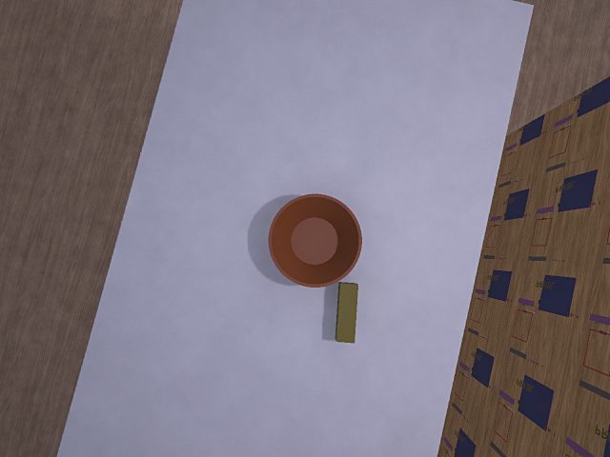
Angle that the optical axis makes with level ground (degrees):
86
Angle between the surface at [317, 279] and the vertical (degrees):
39
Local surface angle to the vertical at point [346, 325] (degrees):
90
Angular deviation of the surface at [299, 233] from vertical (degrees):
90
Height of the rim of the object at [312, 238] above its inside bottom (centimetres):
3
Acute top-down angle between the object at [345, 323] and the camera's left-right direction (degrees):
86
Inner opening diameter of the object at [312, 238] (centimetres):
13
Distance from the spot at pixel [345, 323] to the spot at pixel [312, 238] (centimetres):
14
